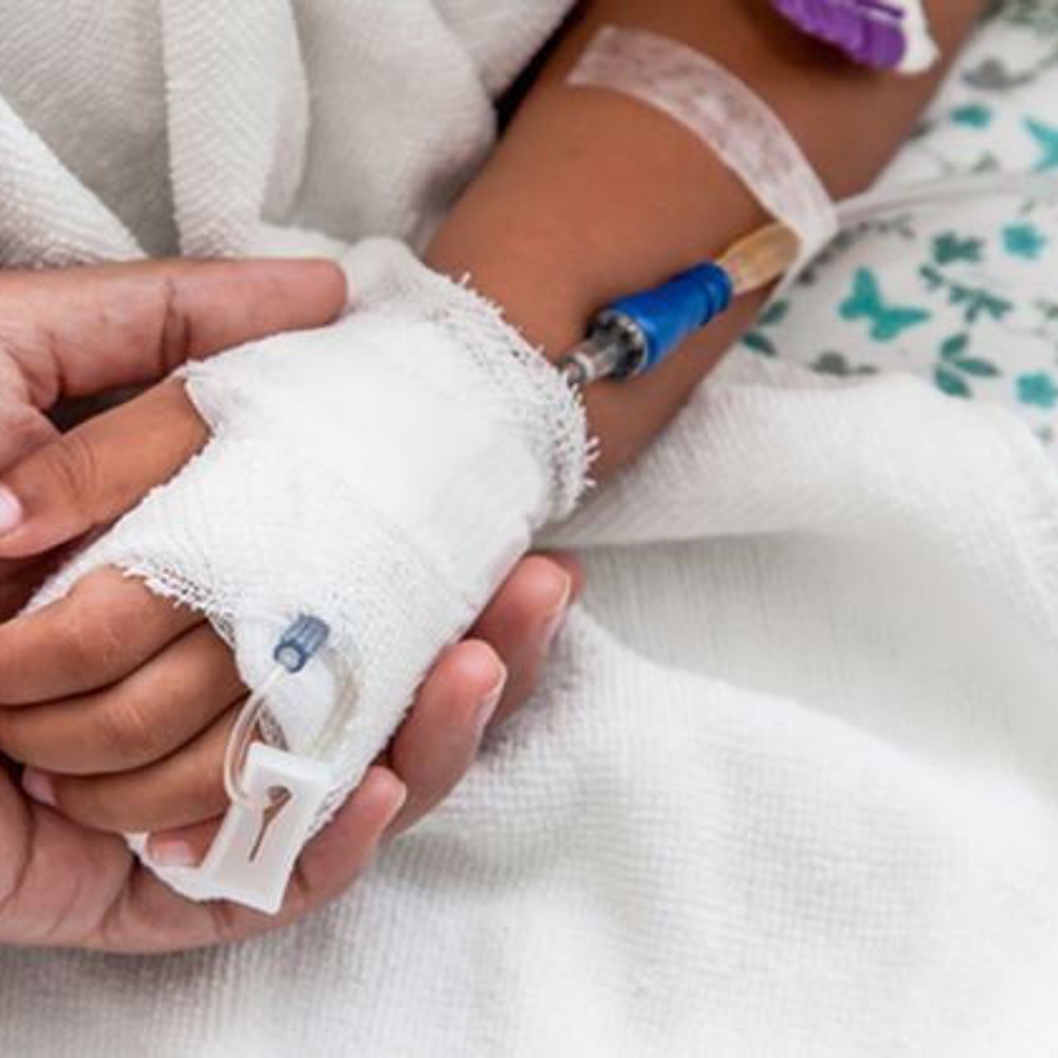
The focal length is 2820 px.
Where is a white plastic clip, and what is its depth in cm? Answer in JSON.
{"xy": [260, 832], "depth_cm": 46.5}
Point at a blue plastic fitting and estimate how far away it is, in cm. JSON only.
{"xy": [668, 313], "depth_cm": 51.5}
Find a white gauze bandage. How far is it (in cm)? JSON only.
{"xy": [356, 502], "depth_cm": 46.8}
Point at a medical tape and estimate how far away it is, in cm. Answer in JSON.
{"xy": [716, 124], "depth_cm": 54.0}
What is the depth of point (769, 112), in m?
0.54
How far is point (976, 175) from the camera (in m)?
0.56
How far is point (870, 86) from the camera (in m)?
0.55
